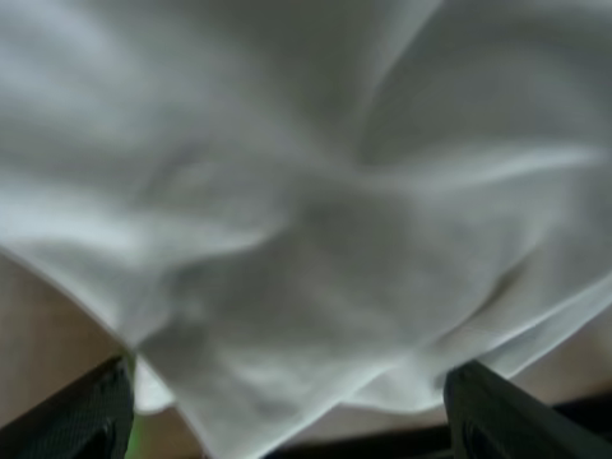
Question: Checking: how far is the spot at pixel 478,435 from my camera right now in cm? Roughly is fine.
Answer: 8

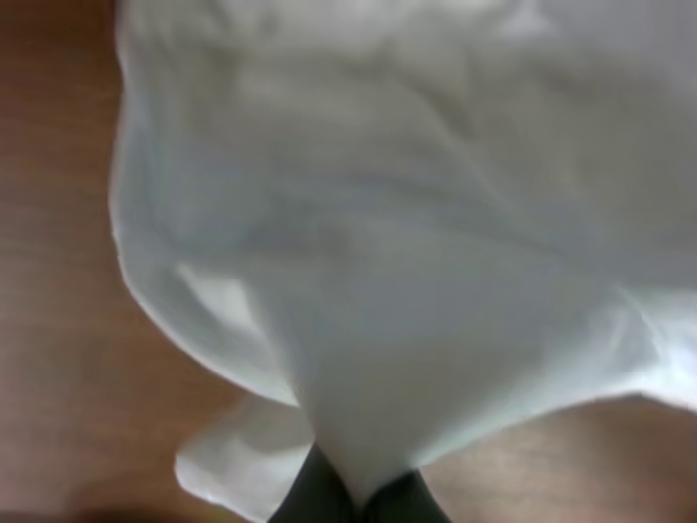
Question: Checking: how far is the spot at pixel 25,461 from my camera right now in cm? Roughly is fine.
Answer: 27

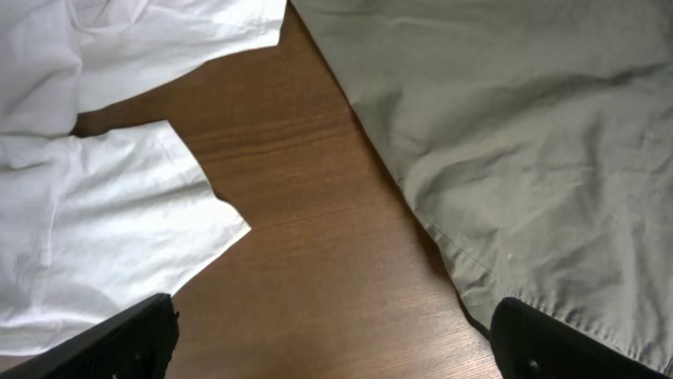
Question: Checking: how far is the spot at pixel 548,224 from my camera right now in cm? Roughly is fine.
Answer: 31

